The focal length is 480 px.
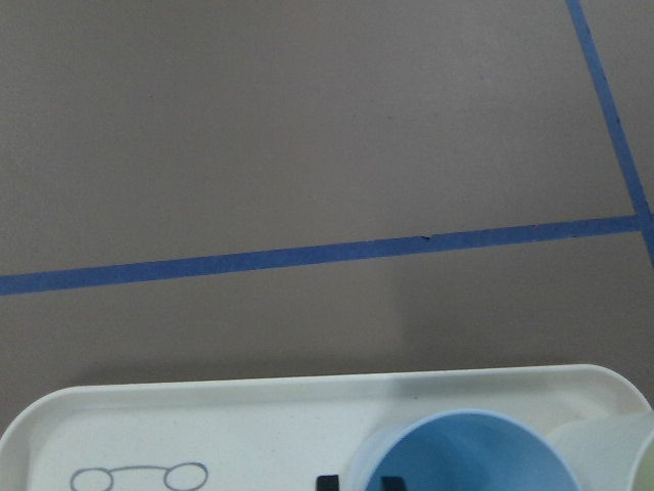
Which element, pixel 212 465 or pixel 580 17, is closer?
pixel 212 465

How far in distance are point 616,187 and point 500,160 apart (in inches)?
2.84

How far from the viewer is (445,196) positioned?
0.888 ft

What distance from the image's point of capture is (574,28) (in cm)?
31.5

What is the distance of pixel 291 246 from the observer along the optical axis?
0.254 metres

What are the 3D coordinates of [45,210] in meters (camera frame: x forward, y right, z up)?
(0.247, -0.147, 0.020)

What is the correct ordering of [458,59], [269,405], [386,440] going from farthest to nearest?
1. [458,59]
2. [269,405]
3. [386,440]

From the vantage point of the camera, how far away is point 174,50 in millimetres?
282

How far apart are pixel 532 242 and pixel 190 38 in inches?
9.20

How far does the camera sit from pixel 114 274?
0.791 feet

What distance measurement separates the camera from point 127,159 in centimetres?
26.0

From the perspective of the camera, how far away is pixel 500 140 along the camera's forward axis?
284 mm

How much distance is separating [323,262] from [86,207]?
12.8cm

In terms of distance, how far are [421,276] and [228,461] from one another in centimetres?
13.2

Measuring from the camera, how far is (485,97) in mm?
292

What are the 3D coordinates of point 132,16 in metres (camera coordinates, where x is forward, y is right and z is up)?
(0.286, -0.118, 0.139)

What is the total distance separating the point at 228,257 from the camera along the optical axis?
0.817 feet

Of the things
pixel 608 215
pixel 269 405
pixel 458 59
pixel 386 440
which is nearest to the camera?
pixel 386 440

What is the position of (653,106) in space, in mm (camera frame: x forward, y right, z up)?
(302, 209, 90)

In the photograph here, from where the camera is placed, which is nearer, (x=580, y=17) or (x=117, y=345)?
(x=117, y=345)

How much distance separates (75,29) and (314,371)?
24.2 cm

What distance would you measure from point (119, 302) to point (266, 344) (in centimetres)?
7.6
